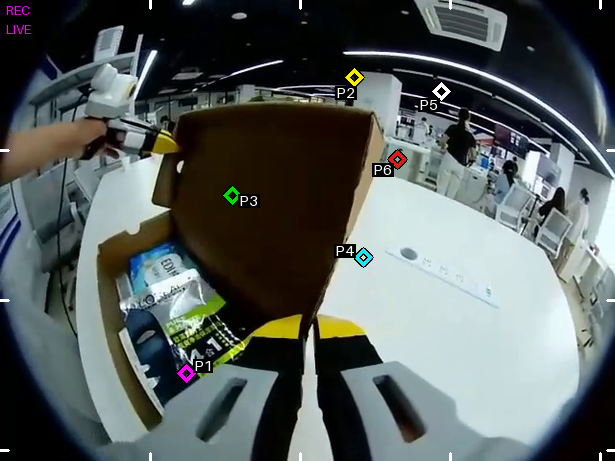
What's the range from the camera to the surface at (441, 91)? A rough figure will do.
387 centimetres
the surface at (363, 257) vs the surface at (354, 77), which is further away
the surface at (354, 77)
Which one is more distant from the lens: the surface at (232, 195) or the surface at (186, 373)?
the surface at (232, 195)
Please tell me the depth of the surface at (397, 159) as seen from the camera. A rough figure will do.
270 centimetres
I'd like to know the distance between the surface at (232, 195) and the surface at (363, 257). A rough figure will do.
27 centimetres
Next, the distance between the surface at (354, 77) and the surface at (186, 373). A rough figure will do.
662 centimetres
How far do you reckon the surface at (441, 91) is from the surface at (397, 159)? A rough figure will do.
397 centimetres
